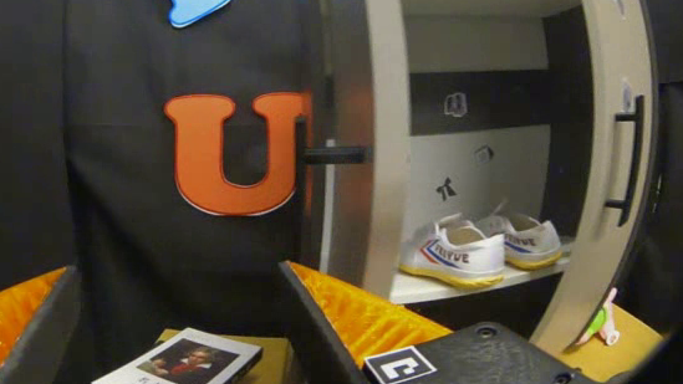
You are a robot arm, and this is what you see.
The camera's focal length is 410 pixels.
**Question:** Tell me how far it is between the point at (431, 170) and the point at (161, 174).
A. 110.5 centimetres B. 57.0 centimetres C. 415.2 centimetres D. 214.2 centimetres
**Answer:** B

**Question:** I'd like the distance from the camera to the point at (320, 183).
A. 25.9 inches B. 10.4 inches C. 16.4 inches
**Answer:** C

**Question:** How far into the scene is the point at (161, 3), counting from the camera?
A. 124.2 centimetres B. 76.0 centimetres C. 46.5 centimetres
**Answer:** B

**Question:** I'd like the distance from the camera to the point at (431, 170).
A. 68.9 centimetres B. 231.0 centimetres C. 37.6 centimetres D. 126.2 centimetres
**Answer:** A

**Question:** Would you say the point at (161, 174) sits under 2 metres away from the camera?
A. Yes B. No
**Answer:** A

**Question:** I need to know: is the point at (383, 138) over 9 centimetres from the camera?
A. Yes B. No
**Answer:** A

